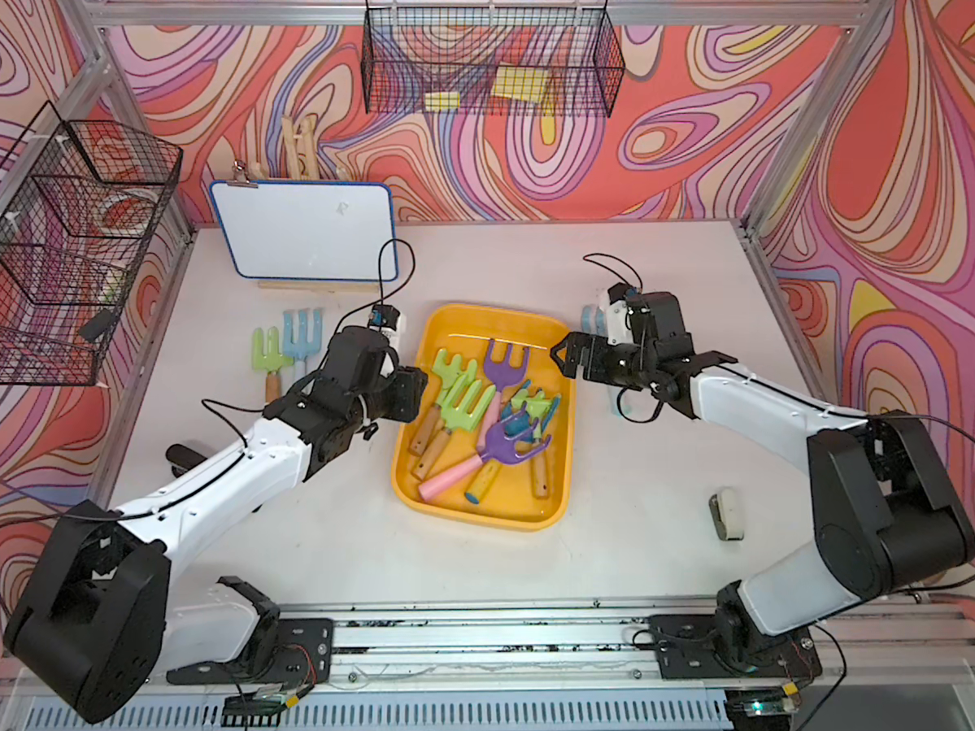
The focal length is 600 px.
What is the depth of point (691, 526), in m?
0.85
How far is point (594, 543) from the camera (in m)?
0.84
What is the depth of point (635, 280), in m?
0.85
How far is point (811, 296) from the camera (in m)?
1.08
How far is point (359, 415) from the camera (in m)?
0.68
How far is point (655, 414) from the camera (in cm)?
78.5
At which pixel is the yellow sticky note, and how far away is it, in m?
(520, 83), 0.912 m
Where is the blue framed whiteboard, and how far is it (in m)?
(338, 219), 0.985 m
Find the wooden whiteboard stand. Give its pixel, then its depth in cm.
(263, 284), 109.6 cm
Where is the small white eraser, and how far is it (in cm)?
(727, 510), 82.7 cm
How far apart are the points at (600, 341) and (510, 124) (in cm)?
46.7
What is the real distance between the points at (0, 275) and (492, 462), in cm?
68.4
